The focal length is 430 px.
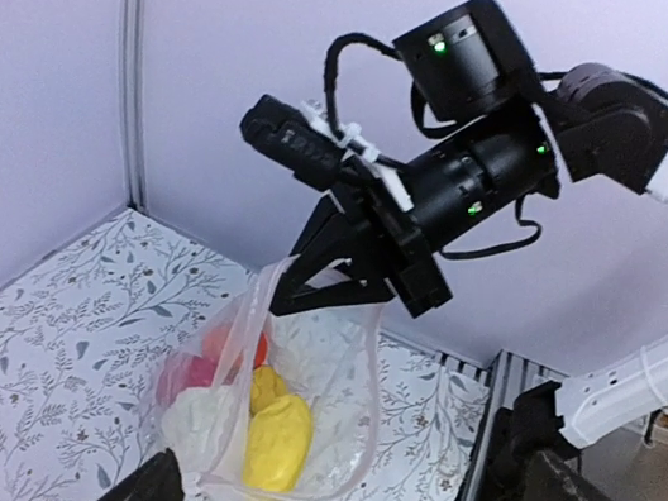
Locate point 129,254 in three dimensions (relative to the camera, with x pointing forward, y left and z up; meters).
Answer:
(0.662, 0.338, -0.006)

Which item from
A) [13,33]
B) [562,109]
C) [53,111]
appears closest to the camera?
[562,109]

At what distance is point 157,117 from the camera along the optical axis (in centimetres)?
69.1

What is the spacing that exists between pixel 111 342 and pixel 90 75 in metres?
0.420

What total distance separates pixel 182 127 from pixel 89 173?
0.190m

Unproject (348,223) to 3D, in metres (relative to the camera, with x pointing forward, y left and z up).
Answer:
(0.240, -0.008, 0.015)

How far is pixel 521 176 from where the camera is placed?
23.9 centimetres

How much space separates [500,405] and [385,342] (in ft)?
0.632

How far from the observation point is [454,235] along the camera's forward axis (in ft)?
0.826

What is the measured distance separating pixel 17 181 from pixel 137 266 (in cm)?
24.1

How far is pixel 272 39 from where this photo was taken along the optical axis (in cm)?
54.4

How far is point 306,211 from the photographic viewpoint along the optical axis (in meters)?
0.664

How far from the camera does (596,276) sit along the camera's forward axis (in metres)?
0.516

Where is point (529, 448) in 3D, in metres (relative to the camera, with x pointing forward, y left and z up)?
(0.371, -0.195, -0.199)

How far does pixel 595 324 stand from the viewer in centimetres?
54.9

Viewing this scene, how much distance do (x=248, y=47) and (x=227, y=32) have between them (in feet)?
0.144

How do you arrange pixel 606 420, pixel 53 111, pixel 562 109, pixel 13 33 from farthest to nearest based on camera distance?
pixel 53 111 > pixel 13 33 > pixel 606 420 > pixel 562 109

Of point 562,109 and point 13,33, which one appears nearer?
point 562,109

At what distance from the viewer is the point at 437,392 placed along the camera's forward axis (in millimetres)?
557

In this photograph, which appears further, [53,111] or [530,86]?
[53,111]

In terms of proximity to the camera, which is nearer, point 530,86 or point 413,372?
point 530,86

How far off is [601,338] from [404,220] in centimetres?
51.7

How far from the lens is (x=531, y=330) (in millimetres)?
599
